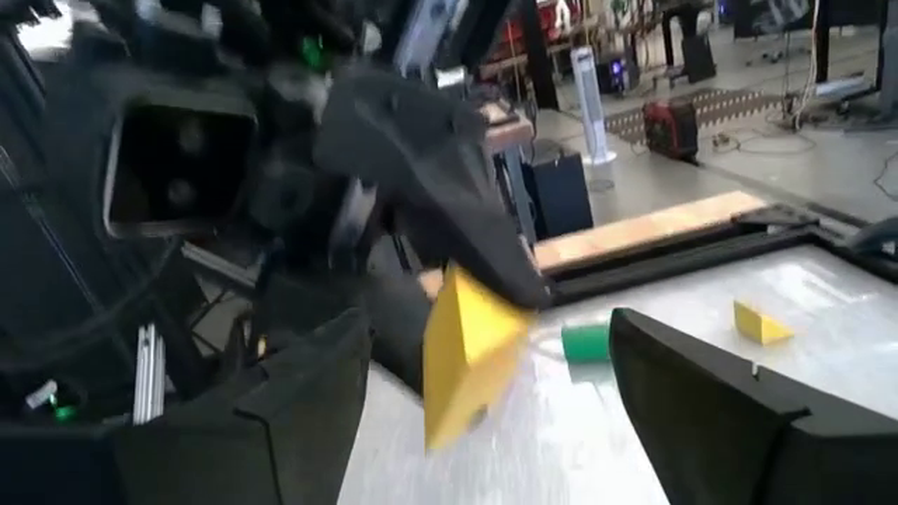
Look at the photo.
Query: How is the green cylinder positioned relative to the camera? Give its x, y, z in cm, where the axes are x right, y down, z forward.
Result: (12.7, 8.0, 41.0)
